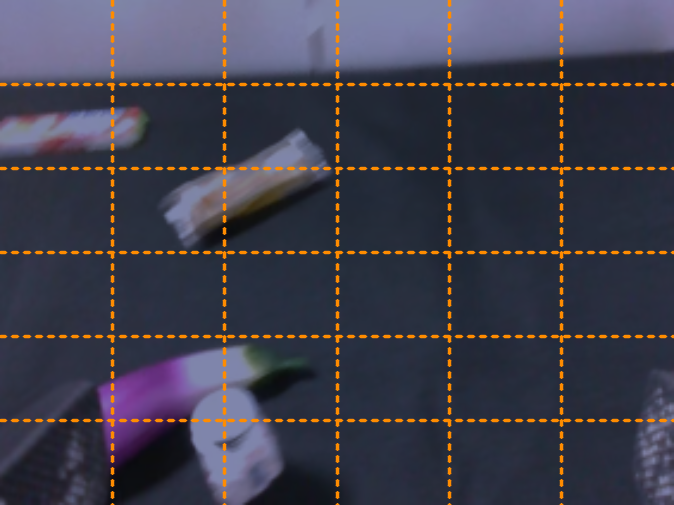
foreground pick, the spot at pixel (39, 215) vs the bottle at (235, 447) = the bottle at (235, 447)
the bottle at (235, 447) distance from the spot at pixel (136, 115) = 38.7 centimeters
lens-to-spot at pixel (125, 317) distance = 52.1 centimeters
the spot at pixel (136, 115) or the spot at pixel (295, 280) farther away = the spot at pixel (136, 115)
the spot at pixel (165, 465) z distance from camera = 44.6 centimeters
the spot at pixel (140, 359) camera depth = 49.7 centimeters
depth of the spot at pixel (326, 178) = 60.0 centimeters
